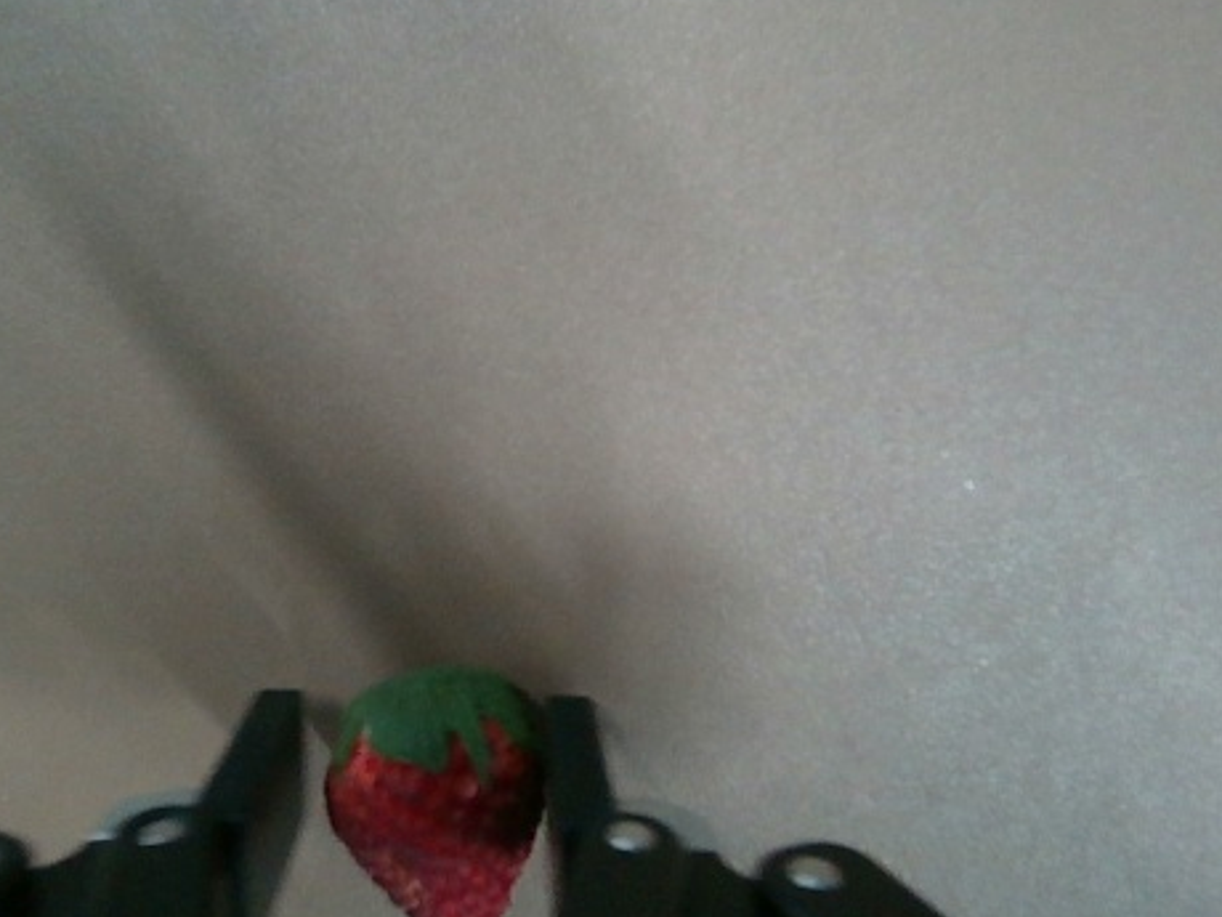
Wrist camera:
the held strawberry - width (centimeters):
3.1
